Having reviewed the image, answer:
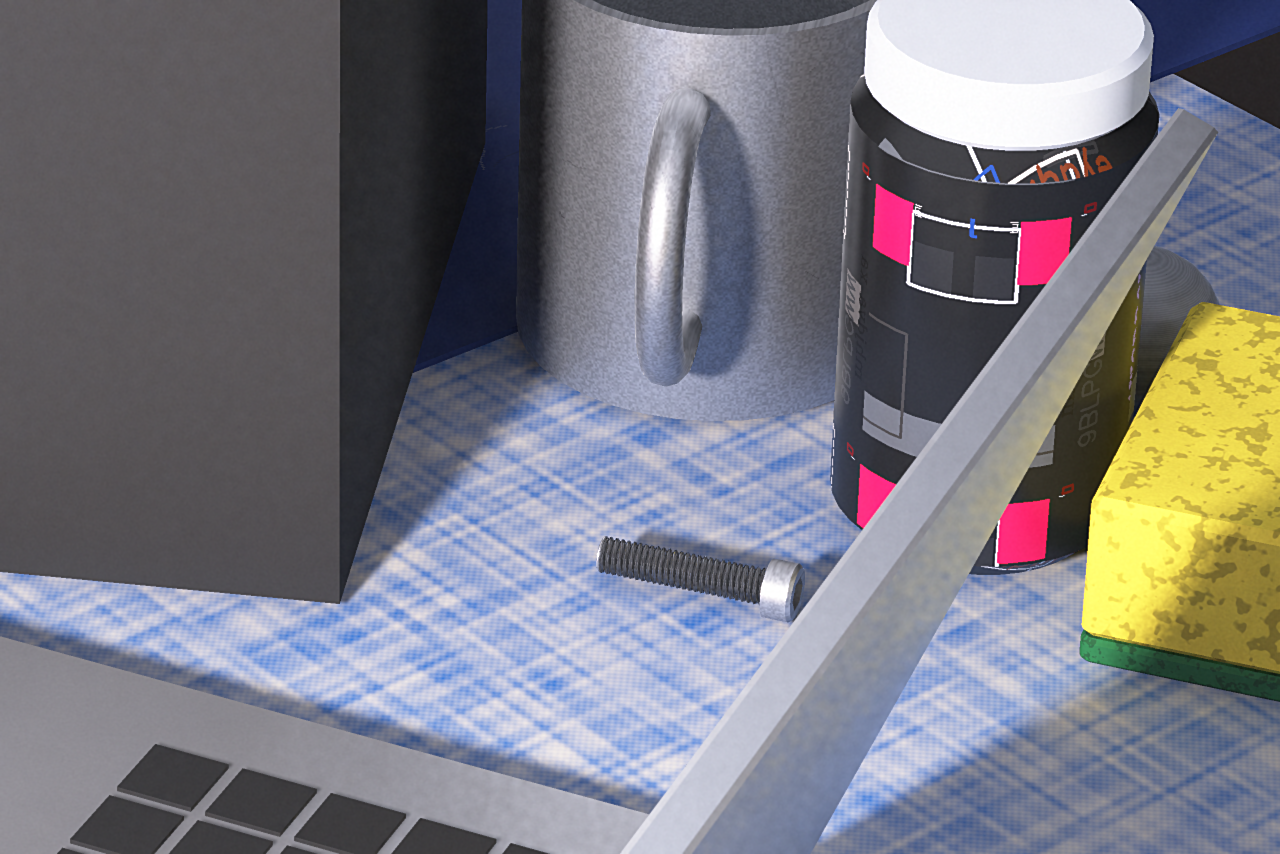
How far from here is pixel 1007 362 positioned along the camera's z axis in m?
0.892

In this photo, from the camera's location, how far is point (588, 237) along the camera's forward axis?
1.216 meters

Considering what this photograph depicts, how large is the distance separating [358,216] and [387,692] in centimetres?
9.6

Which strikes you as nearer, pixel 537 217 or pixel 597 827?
pixel 597 827

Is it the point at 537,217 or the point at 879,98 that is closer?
the point at 879,98

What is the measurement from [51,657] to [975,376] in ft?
0.642

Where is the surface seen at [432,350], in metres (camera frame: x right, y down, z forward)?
(-0.046, -0.017, 1.251)

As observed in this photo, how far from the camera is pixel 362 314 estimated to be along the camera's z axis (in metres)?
1.158

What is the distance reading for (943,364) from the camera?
1.151 metres

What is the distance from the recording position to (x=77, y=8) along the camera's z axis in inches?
43.25

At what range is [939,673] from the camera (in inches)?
45.32

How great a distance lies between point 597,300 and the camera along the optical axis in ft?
4.010

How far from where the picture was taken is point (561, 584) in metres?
1.175

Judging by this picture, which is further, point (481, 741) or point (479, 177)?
point (479, 177)

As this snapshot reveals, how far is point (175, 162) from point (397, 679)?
0.116 meters

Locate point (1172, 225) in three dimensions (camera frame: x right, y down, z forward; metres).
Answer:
(0.124, -0.047, 1.312)

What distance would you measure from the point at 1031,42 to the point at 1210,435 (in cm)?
9.1
